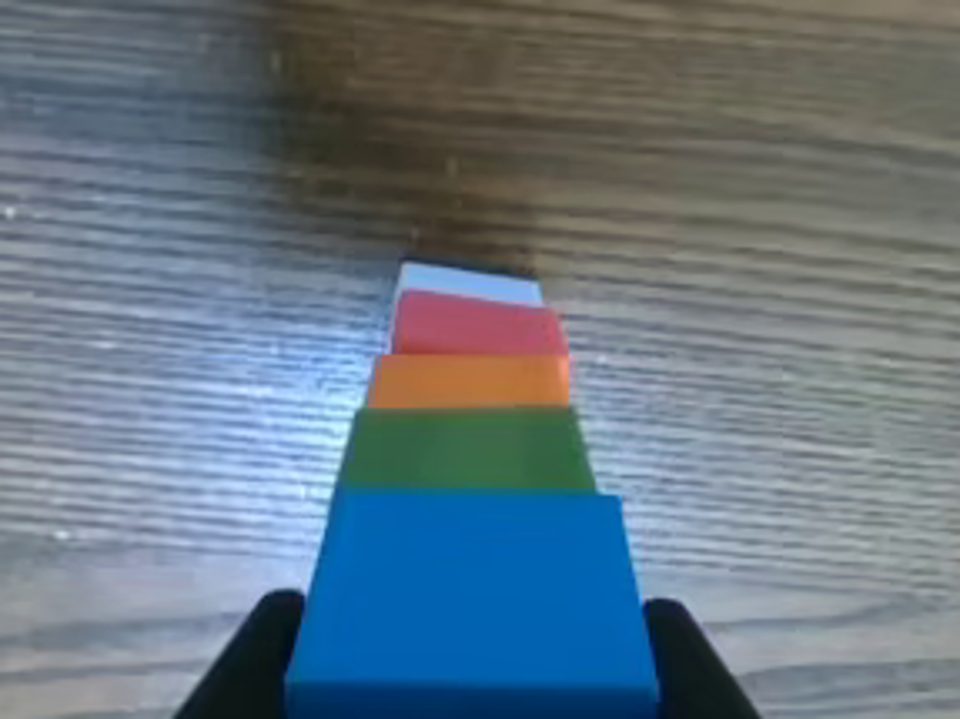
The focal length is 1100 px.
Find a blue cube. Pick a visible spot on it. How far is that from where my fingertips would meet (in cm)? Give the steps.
Where the fingertips would meet: pixel (459, 662), depth ≈ 9.9 cm
Blue cube: pixel (473, 697), depth ≈ 7.4 cm
Ahead = object depth − fingertip depth = 7.4 − 9.9 = -2.5 cm
Right of the fingertips ≈ 0.1 cm
Down from the fingertips ≈ -0.5 cm
Straight-line distance = √(ahead² + right² + down²) = √((-2.5)² + 0.1² + (-0.5)²) = 2.6 cm
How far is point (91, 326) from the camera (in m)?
0.206
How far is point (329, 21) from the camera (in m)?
0.192
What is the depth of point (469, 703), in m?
0.074
